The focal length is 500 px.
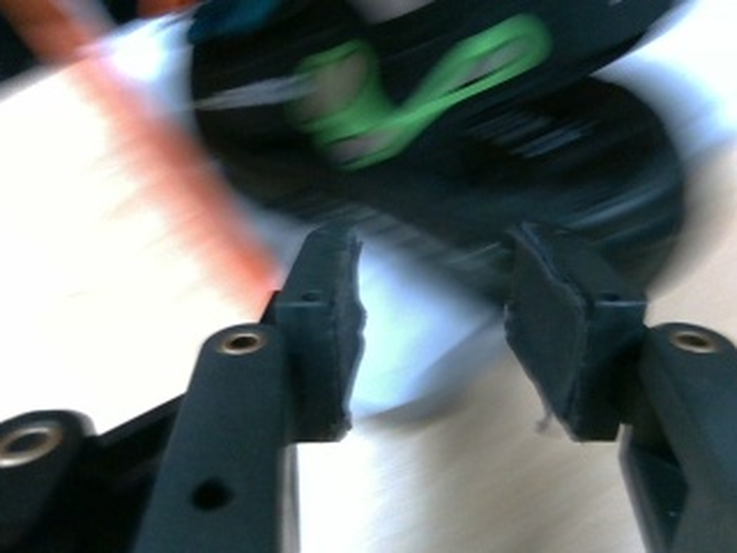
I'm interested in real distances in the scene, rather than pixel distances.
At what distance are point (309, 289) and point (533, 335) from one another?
0.043 meters

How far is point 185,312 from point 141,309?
0.017 meters

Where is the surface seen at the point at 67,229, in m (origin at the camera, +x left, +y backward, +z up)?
(0.119, -0.206, 0.019)

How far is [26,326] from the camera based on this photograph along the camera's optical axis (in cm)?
18.0

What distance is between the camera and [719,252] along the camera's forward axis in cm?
13.6

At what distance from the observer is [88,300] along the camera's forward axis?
0.593 ft

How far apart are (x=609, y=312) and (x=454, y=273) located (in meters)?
0.062

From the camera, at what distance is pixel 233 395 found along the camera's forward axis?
6.5cm

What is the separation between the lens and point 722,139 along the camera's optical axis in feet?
0.489

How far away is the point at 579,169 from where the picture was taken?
0.139 metres

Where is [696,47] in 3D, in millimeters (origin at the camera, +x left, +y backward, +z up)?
(-118, -170, 82)

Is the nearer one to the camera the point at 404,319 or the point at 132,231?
the point at 404,319

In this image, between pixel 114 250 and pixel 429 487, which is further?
pixel 114 250

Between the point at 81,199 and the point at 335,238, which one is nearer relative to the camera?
the point at 335,238

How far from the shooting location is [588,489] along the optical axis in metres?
0.111

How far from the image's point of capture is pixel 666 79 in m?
0.163

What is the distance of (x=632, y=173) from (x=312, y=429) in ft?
0.373

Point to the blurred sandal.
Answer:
[457, 114]
